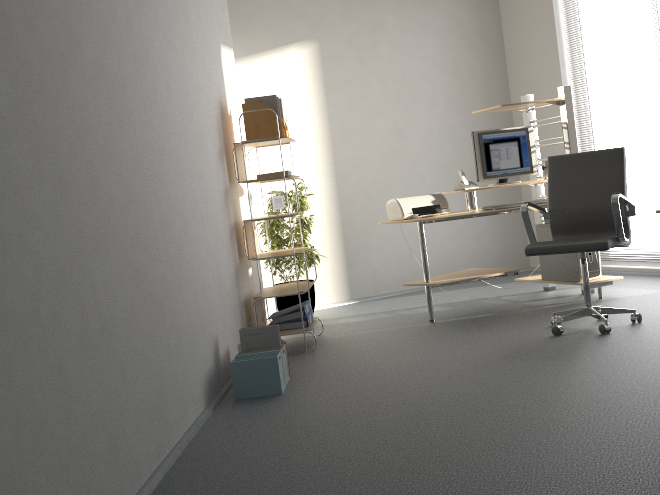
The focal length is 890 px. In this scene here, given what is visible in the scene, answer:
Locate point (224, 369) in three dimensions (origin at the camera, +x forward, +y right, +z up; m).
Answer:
(4.91, -0.57, -0.67)

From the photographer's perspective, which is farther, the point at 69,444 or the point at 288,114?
the point at 288,114

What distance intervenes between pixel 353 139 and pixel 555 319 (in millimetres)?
3029

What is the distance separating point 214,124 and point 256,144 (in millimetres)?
538

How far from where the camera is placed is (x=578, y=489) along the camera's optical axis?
269 cm

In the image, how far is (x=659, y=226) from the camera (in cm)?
719

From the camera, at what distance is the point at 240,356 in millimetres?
4747

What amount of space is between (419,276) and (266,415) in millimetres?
4147

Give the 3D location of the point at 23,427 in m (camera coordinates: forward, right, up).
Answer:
(2.32, -0.78, -0.46)

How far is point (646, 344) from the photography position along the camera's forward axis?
458cm

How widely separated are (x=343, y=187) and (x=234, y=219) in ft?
7.19

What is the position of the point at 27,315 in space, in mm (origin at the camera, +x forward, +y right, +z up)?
(2419, -807, -181)

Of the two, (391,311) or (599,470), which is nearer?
(599,470)

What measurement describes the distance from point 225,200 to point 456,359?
5.77ft

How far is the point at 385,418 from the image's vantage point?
3816mm

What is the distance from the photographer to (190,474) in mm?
3397

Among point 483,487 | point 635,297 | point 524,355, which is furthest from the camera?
point 635,297

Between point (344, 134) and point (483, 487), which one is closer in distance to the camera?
point (483, 487)

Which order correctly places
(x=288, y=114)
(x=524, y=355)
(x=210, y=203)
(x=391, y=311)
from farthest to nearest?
(x=288, y=114)
(x=391, y=311)
(x=210, y=203)
(x=524, y=355)

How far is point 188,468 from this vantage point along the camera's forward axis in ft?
11.4

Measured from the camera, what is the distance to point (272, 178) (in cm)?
559

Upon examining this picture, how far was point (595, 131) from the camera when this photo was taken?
7733 millimetres

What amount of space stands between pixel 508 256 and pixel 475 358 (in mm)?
3857
